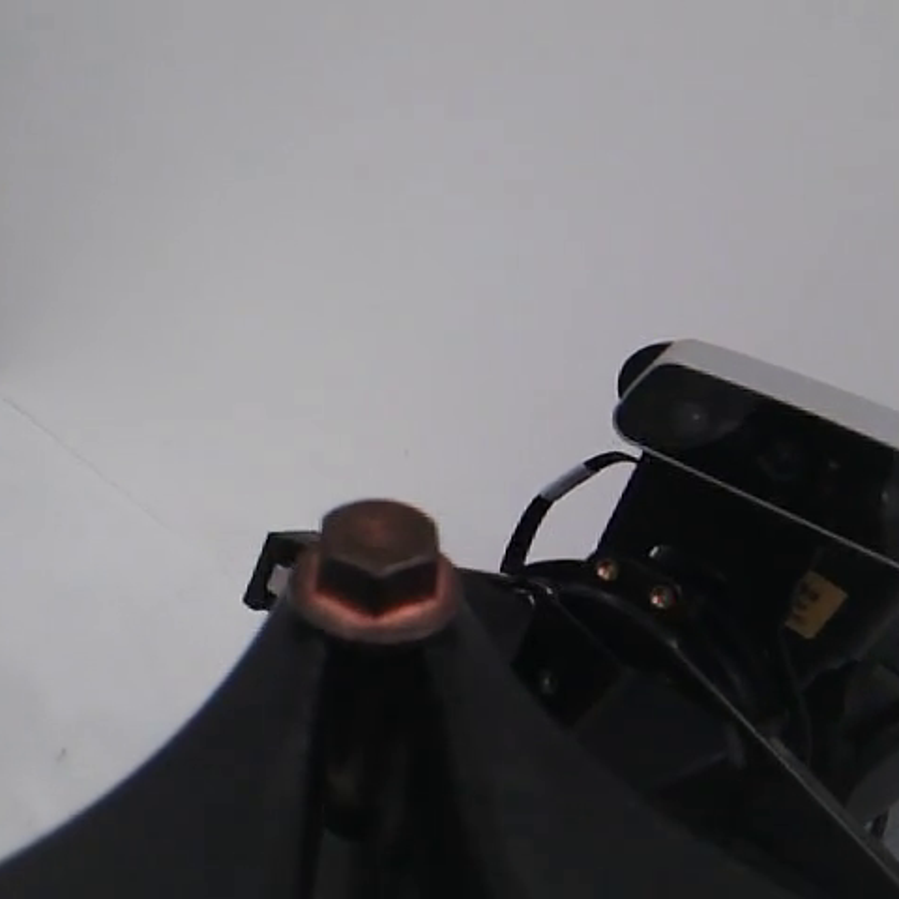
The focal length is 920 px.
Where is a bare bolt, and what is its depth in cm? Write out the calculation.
Location: (377, 551)
Endpoints: (319, 557), (439, 557)
Size in the image = 439 - 319 = 120 px
True size ≈ 1.3 cm
Distance from the camera = focal length · true size / size in the image = 920 · 1.3 / 120 = 10.0 cm
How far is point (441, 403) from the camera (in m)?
0.721
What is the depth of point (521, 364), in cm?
69.1
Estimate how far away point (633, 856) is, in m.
0.064
